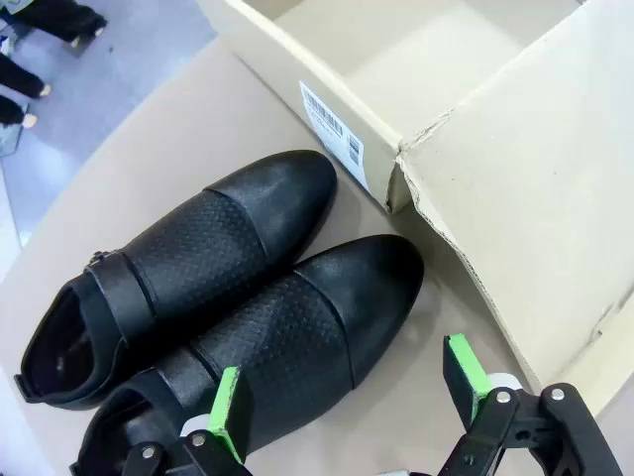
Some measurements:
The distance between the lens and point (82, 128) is one thousand three hundred fifty-two millimetres.
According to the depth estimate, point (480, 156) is one hundred forty millimetres from the camera.
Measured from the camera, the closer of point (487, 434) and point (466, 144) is point (487, 434).
